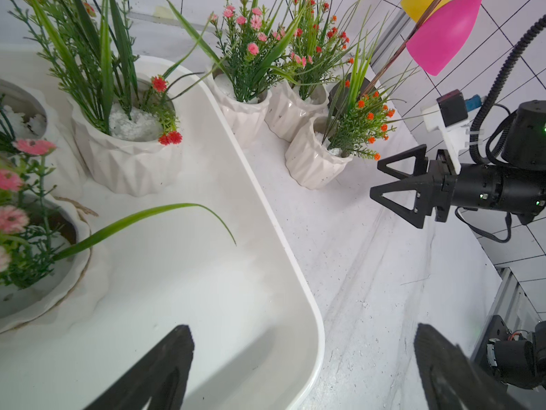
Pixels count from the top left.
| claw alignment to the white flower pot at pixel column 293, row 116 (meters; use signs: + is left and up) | (0.01, 0.04) |
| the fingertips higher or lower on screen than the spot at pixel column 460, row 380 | higher |
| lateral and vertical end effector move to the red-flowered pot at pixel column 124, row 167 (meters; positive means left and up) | (0.16, 0.02) |
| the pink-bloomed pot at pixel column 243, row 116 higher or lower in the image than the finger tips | higher |
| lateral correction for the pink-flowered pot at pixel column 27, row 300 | left |
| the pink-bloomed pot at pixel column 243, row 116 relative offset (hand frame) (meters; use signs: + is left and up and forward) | (0.07, 0.05, 0.24) |
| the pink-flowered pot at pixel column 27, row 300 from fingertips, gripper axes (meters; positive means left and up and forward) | (0.16, -0.02, 0.04) |
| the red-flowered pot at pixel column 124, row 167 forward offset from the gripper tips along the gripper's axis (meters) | 0.14 |
